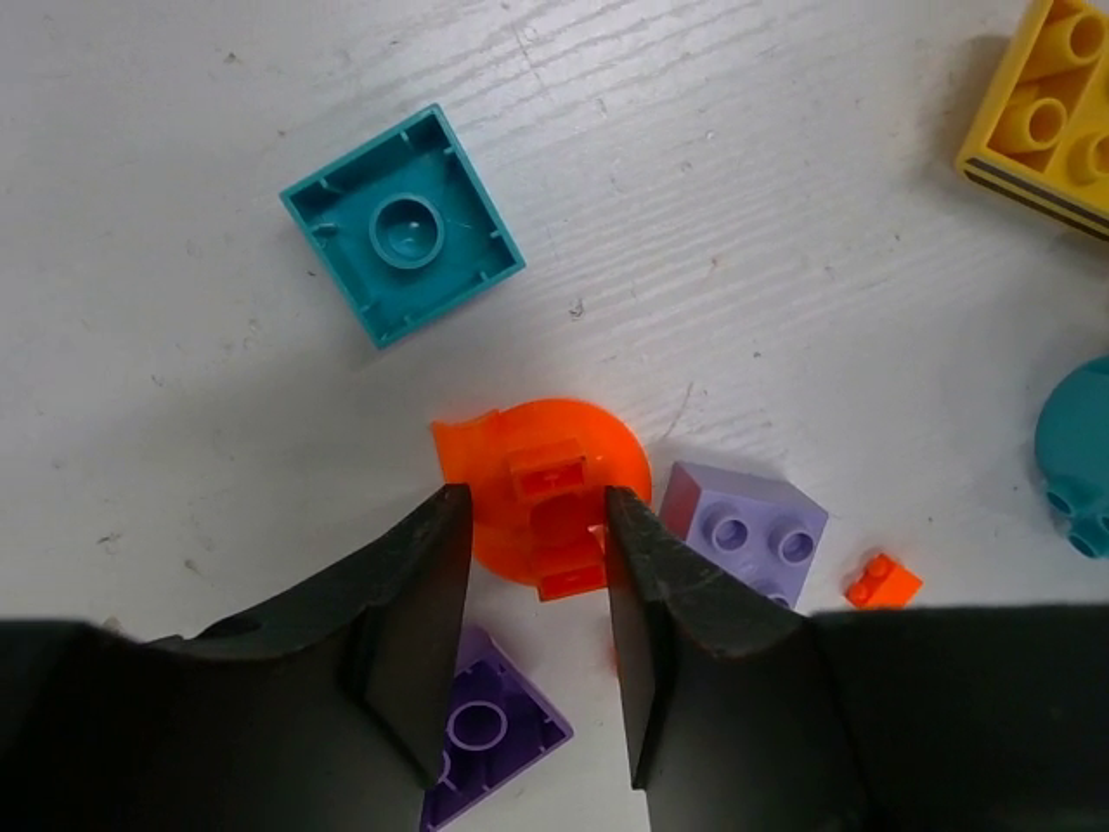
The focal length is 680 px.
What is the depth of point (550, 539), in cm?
15.0
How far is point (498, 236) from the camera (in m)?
0.123
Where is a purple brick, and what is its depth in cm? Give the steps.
Position in the image: (749, 524)
Edge pixels: (667, 485), (812, 557)
Size in the image = √((812 − 667)² + (557 − 485)²) = 162 px
True size ≈ 3.5 cm
Depth = focal length × true size / size in the image = 680 × 3.5 / 162 = 14.7 cm
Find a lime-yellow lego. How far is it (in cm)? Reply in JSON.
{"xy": [1037, 143], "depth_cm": 13.0}
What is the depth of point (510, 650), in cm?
17.0
